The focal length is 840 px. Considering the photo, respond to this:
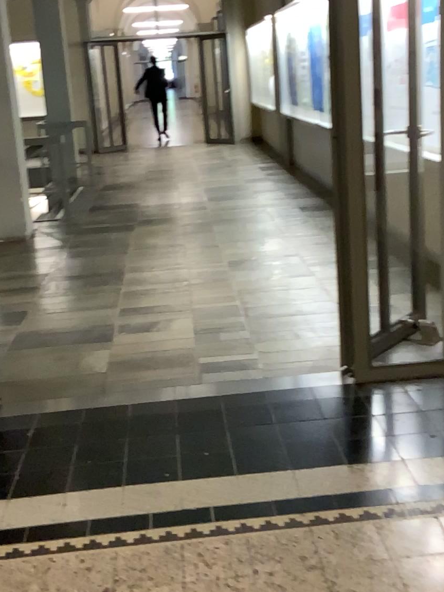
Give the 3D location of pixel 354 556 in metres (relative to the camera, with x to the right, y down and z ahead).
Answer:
(0.39, 0.76, 2.52)

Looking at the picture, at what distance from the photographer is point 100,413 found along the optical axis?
144 inches

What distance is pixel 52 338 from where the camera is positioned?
15.4 feet

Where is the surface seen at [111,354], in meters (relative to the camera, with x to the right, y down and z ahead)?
(-0.57, 0.30, 4.41)

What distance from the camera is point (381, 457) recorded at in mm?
3096

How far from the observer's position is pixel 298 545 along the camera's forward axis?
2600 millimetres

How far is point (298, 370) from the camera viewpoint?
400 centimetres

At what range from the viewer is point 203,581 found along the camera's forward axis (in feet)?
8.09

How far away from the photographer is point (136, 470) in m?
3.15

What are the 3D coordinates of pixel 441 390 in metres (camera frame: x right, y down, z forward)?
(0.94, 0.40, 3.64)

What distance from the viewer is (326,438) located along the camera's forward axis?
3.29 metres

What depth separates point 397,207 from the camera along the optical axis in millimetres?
4052
